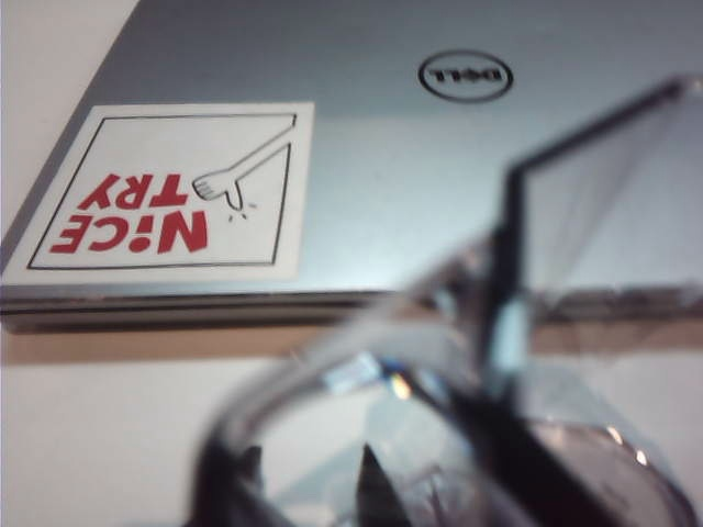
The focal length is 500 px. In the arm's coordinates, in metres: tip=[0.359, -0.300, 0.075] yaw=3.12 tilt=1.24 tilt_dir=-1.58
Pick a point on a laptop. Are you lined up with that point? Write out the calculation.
Laptop: pixel (363, 144)
Going straight down, the gripper lands at: (323, 520)
Offset right in the image ≈ 0.007 m
Offset up in the image ≈ 0.124 m
Image right, in the arm's axes = (cos(yaw), sin(yaw)) = (cos(3.12), sin(3.12)) = (-1.000, 0.022)
Image up, in the arm's axes = (-sin(yaw), cos(yaw)) = (-0.022, -1.000)
Move = offset right * image right + offset up * image up = 0.007 * (-1.000, 0.022) + 0.124 * (-0.022, -1.000) = (-0.010, -0.124) m
Goal = tip + move = (0.359, -0.300) + (-0.010, -0.124) = (0.349, -0.424) m
Distance to move = sqrt((-0.010)^2 + (-0.124)^2) = 0.124 m
Lined up (within 0.02 m)? 0.124 >= 0.02, so no
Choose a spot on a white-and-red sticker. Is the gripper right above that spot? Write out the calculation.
White-and-red sticker: pixel (177, 192)
Going straight down, the gripper lands at: (323, 520)
Offset right in the image ≈ -0.056 m
Offset up in the image ≈ 0.098 m
Image right, in the arm's axes = (cos(yaw), sin(yaw)) = (cos(3.12), sin(3.12)) = (-1.000, 0.022)
Image up, in the arm's axes = (-sin(yaw), cos(yaw)) = (-0.022, -1.000)
Move = offset right * image right + offset up * image up = -0.056 * (-1.000, 0.022) + 0.098 * (-0.022, -1.000) = (0.054, -0.099) m
Goal = tip + move = (0.359, -0.300) + (0.054, -0.099) = (0.413, -0.399) m
Distance to move = sqrt(0.054^2 + (-0.099)^2) = 0.113 m
Lined up (within 0.02 m)? 0.113 >= 0.02, so no
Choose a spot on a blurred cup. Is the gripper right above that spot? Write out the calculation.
Blurred cup: pixel (571, 253)
Going straight down, the gripper lands at: (323, 520)
Offset right in the image ≈ 0.073 m
Offset up in the image ≈ 0.073 m
Image right, in the arm's axes = (cos(yaw), sin(yaw)) = (cos(3.12), sin(3.12)) = (-1.000, 0.022)
Image up, in the arm's axes = (-sin(yaw), cos(yaw)) = (-0.022, -1.000)
Move = offset right * image right + offset up * image up = 0.073 * (-1.000, 0.022) + 0.073 * (-0.022, -1.000) = (-0.075, -0.071) m
Goal = tip + move = (0.359, -0.300) + (-0.075, -0.071) = (0.284, -0.371) m
Distance to move = sqrt((-0.075)^2 + (-0.071)^2) = 0.103 m
Lined up (within 0.02 m)? 0.103 >= 0.02, so no
